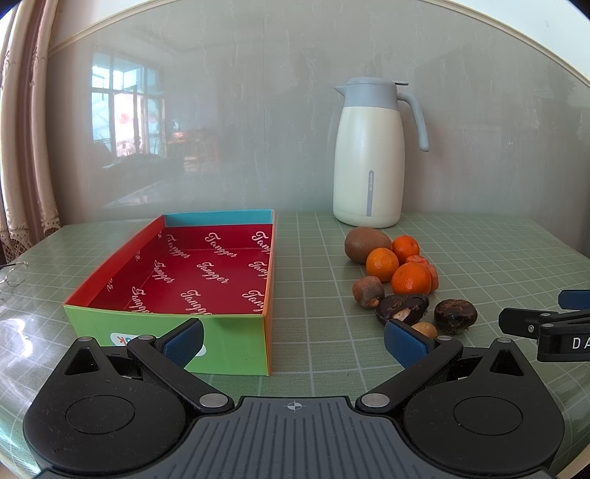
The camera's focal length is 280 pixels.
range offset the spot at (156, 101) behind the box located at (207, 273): 16.0 cm
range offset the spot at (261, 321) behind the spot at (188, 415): 9.9 cm
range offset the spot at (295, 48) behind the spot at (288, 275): 12.3 cm
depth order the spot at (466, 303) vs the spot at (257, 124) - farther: The spot at (257, 124)
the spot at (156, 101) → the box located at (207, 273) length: 44.0 cm
